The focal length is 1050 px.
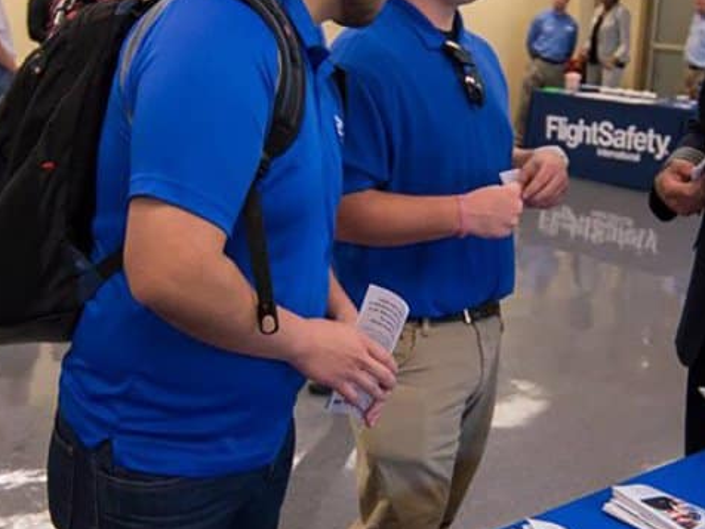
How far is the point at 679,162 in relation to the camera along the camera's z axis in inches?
80.6

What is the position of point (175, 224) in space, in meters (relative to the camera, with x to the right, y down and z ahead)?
(-0.19, -0.04, 1.17)

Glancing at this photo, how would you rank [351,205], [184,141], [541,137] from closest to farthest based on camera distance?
[184,141] → [351,205] → [541,137]

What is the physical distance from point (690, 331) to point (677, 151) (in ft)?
1.27

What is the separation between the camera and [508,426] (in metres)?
3.70

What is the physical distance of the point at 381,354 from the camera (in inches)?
54.1

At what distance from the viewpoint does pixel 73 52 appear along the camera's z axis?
1391mm

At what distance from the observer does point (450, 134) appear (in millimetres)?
1946

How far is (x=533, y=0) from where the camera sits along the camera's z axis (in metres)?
12.3

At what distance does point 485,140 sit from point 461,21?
9.7 inches

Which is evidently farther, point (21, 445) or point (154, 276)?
point (21, 445)

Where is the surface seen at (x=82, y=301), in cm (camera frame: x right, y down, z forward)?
(-35, 5, 141)

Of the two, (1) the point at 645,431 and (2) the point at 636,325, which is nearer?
(1) the point at 645,431

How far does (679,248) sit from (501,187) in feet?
15.6

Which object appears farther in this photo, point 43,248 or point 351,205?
point 351,205

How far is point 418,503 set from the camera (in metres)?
1.98

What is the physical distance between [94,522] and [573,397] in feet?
9.25

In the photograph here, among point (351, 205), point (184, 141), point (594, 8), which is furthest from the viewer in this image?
point (594, 8)

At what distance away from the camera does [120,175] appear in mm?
1345

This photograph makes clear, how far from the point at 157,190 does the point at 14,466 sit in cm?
250

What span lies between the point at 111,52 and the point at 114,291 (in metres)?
0.30

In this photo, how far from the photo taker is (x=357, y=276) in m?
2.07

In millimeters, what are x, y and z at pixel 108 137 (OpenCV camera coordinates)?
(-296, -154, 1344)
